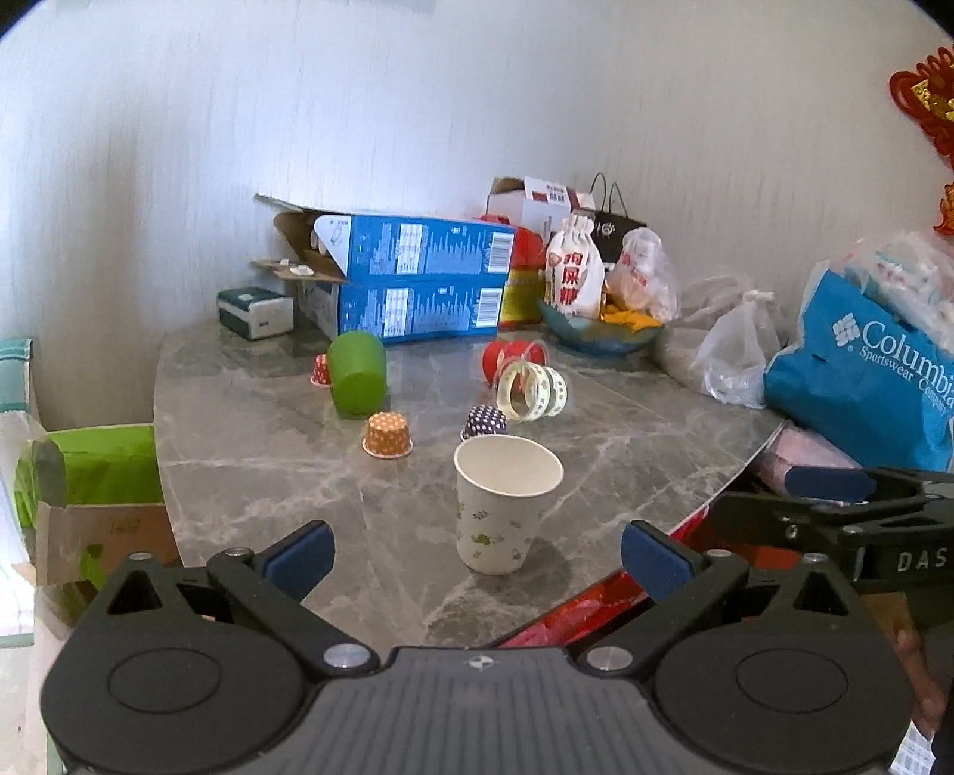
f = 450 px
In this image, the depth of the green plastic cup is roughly 47.1 cm.
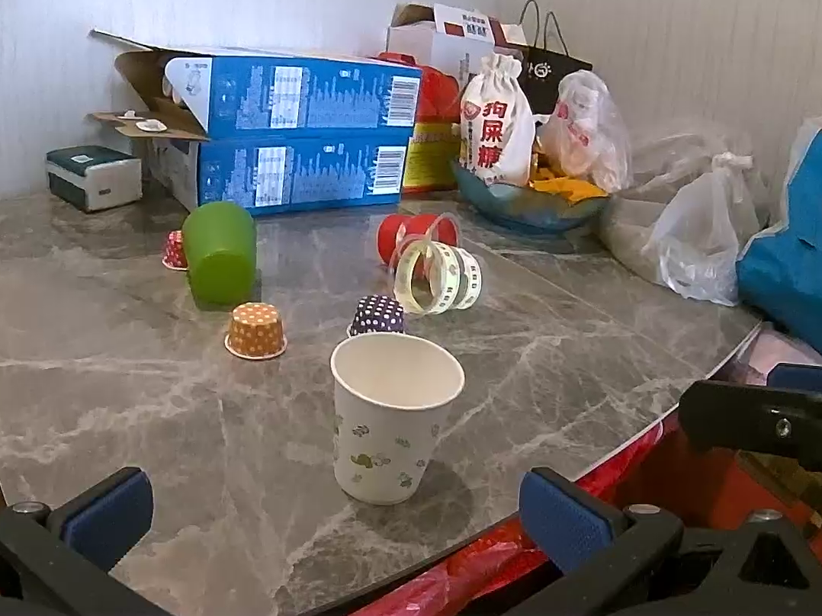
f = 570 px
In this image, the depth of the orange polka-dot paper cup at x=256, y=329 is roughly 42.5 cm.
